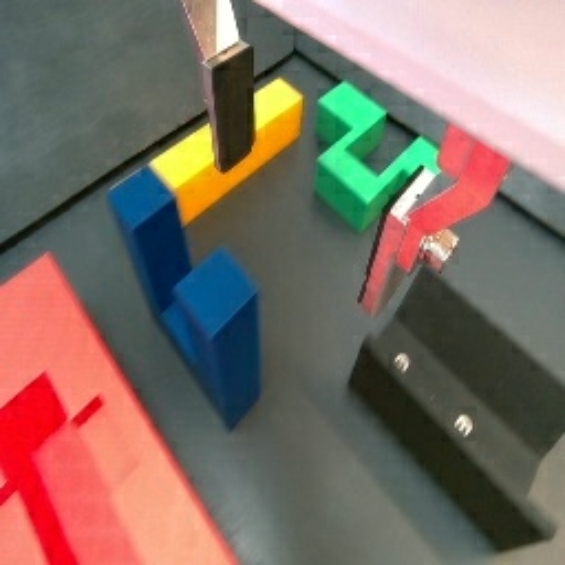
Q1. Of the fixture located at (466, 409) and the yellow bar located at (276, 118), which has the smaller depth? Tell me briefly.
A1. The fixture.

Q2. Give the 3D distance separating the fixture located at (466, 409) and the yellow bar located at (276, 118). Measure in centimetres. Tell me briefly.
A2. Close to 25.9 centimeters.

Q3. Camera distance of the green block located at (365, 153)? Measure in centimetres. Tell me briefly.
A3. 37.6 centimeters.

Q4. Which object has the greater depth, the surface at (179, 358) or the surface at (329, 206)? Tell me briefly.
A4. The more distant is the surface at (329, 206).

